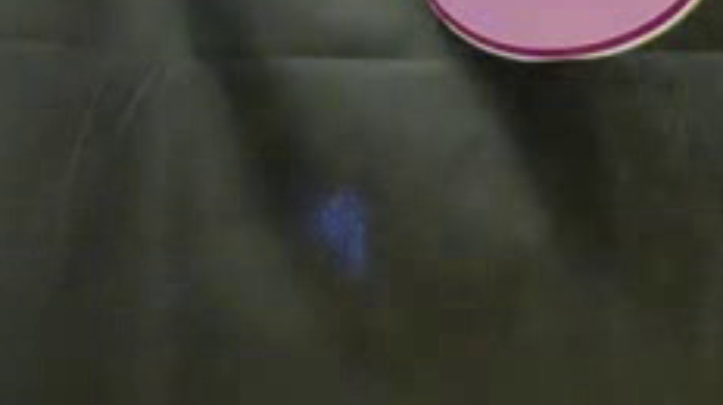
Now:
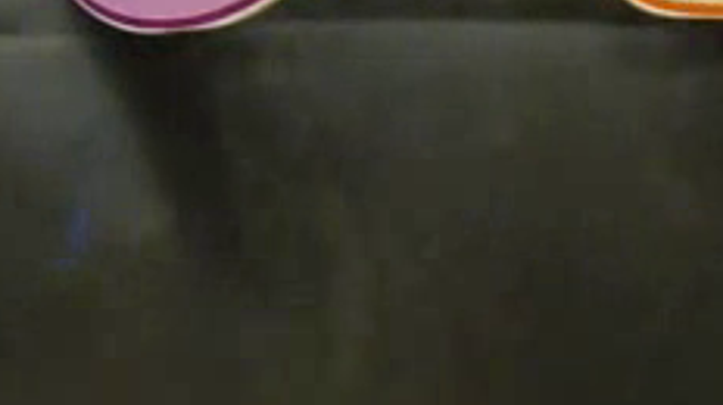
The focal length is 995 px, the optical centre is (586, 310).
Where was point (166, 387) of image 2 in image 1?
[552, 374]
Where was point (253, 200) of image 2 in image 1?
[636, 209]
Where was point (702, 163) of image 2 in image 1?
out of view
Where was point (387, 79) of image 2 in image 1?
out of view
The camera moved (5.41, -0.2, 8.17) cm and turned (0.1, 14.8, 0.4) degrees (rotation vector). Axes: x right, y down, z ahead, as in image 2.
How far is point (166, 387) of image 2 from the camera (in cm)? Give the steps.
In image 1: (552, 374)
Lens distortion: too large to triangulate
Depth by eye ≈ 53.0 cm
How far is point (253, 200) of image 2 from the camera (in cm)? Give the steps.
In image 1: (636, 209)
Lens distortion: too large to triangulate
Depth by eye ≈ 52.1 cm
